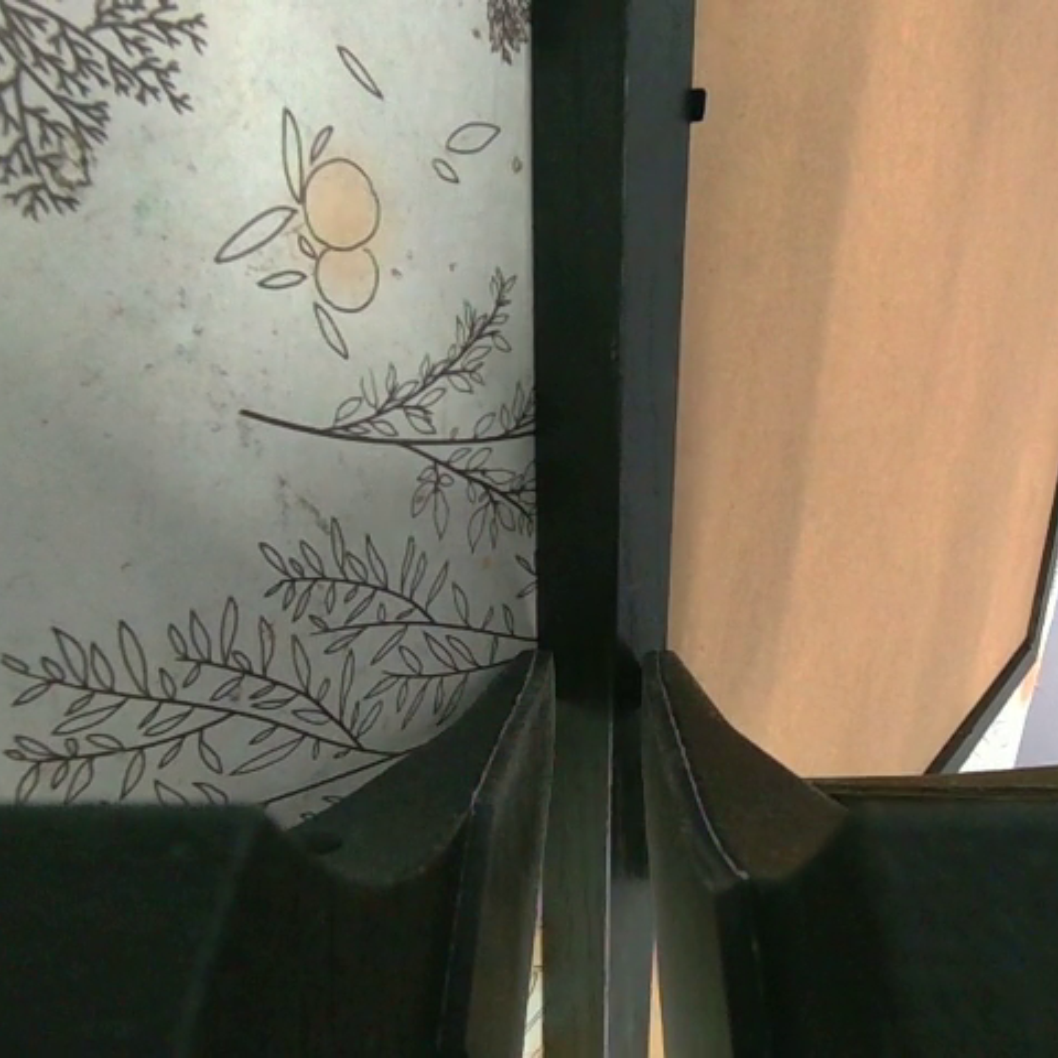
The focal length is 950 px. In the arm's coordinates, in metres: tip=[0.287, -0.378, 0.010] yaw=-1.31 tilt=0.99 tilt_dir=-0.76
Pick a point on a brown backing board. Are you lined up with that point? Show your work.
Brown backing board: at (915, 122)
Spot straight below the gripper: (592, 658)
Gap right in the image ≈ 0.119 m
Gap up in the image ≈ 0.078 m
Image right, in the arm's axes = (cos(yaw), sin(yaw)) = (cos(-1.31), sin(-1.31)) = (0.258, -0.966)
Image up, in the arm's axes = (-sin(yaw), cos(yaw)) = (0.966, 0.258)
Move = gap right · image right + gap up · image up = 0.119 · (0.258, -0.966) + 0.078 · (0.966, 0.258) = (0.106, -0.095) m
Goal = tip + move = (0.287, -0.378) + (0.106, -0.095) = (0.393, -0.473) m
Distance to move = √(0.106² + (-0.095)²) = 0.142 m
Lined up (within 0.02 m)? 0.142 ≥ 0.02, so no
